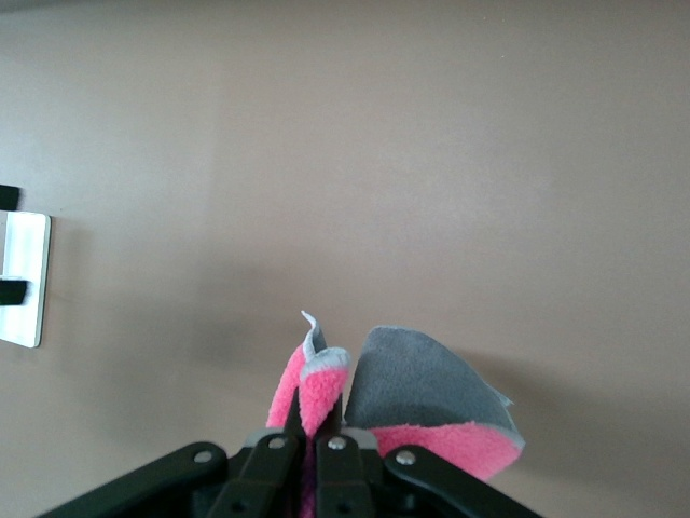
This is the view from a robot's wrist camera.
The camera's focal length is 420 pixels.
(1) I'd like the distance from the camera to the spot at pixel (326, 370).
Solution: 0.149 m
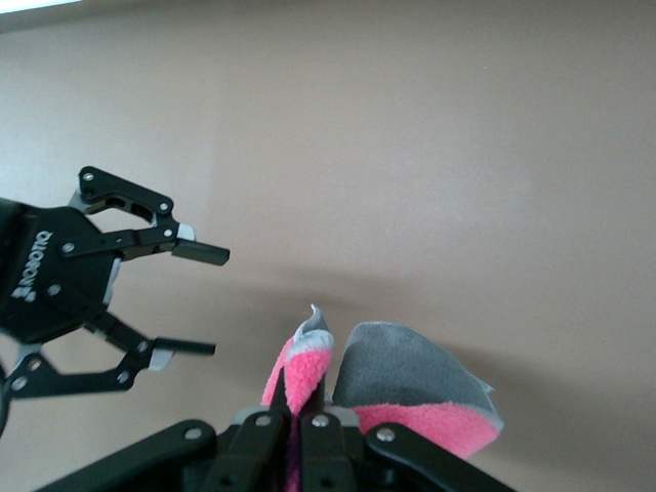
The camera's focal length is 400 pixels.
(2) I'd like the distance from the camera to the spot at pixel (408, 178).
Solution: 0.500 m
